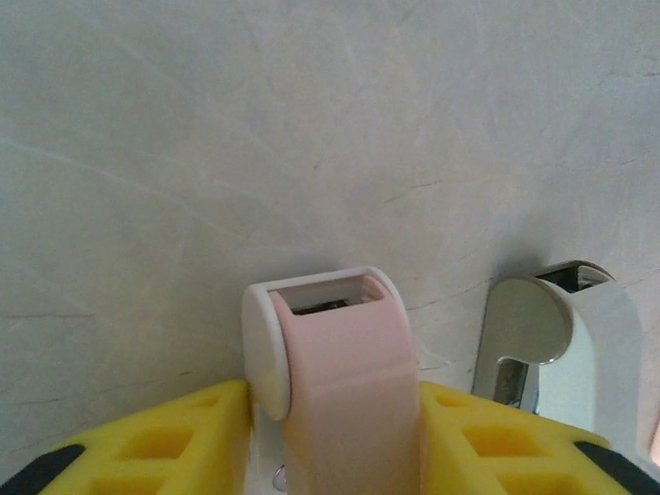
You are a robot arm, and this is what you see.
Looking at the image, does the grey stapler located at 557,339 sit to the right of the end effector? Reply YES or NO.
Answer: YES.
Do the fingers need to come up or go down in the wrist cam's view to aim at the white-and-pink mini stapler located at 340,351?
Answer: up
